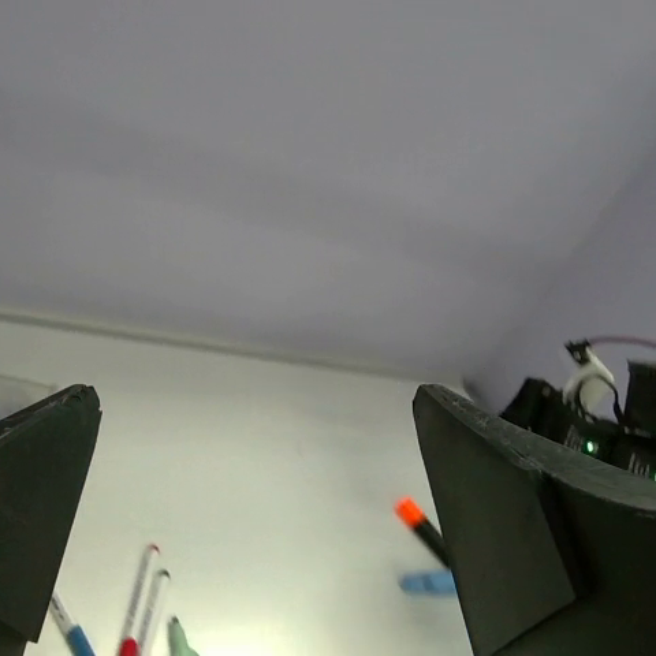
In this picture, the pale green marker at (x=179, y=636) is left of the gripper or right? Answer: left
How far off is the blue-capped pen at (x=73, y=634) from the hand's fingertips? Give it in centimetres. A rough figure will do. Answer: 40
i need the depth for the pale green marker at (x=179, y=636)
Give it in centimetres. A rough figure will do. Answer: 47
